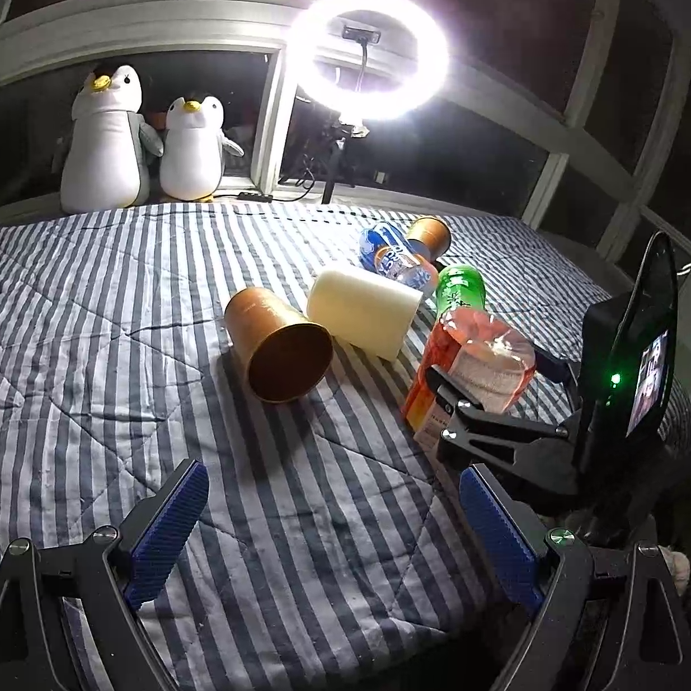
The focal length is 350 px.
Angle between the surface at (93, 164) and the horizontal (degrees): 78°
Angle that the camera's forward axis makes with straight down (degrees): 50°
